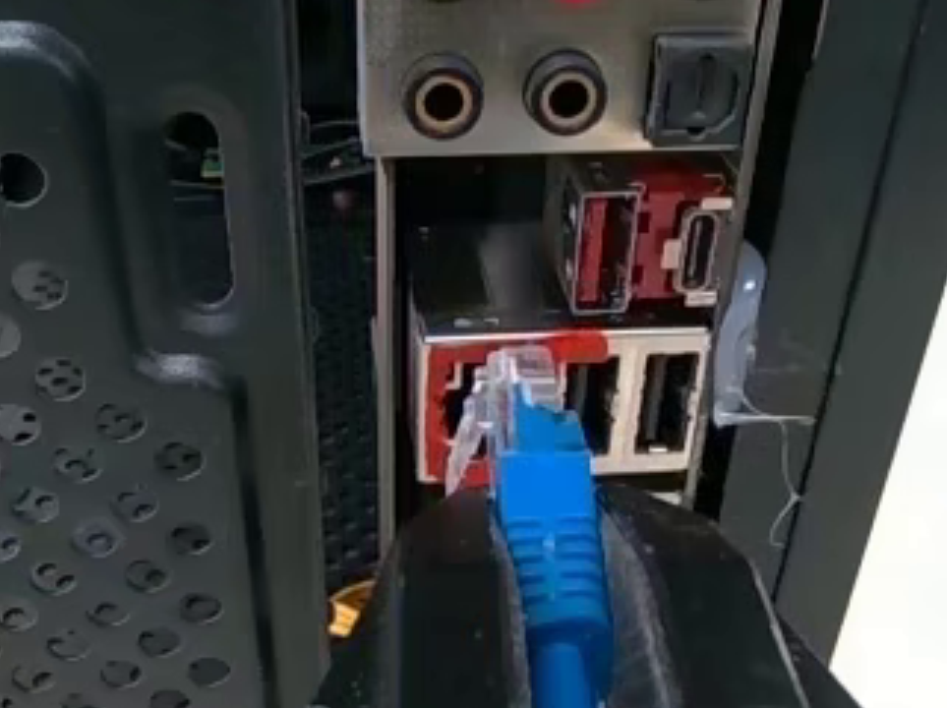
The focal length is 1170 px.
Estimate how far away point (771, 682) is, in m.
0.07
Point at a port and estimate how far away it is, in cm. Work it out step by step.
Location: (668, 379)
Edge pixels: (660, 451), (673, 355)
Span in pixels = sqrt((673 - 660)^2 + (451 - 355)^2) = 97 px
Real span ≈ 1.2 cm
Distance from the camera = focal length * real span / span in pixels = 1170 * 1.2 / 97 = 14.5 cm
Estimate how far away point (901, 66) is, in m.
0.12
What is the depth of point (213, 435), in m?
0.13
